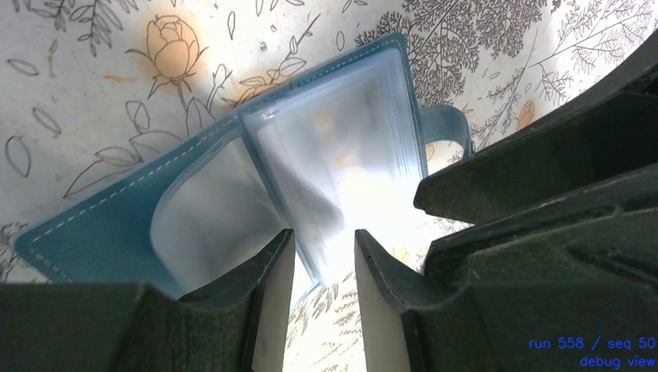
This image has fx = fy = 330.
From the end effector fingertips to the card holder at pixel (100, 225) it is 8.5 centimeters.
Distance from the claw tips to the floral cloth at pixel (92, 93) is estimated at 9.8 centimeters.
